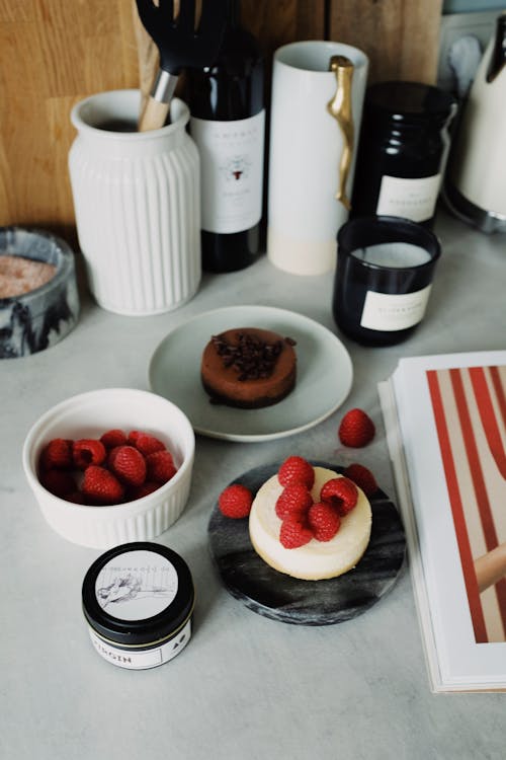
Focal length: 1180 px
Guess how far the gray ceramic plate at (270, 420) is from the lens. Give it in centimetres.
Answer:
93.2 centimetres
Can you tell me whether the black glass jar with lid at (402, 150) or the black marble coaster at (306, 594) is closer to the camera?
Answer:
the black marble coaster
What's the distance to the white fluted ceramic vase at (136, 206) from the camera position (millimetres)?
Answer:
958 millimetres
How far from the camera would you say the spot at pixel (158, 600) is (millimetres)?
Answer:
765 millimetres
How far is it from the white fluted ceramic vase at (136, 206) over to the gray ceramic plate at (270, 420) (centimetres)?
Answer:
20.5 centimetres
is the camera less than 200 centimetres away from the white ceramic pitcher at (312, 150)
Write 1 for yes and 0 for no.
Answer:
1
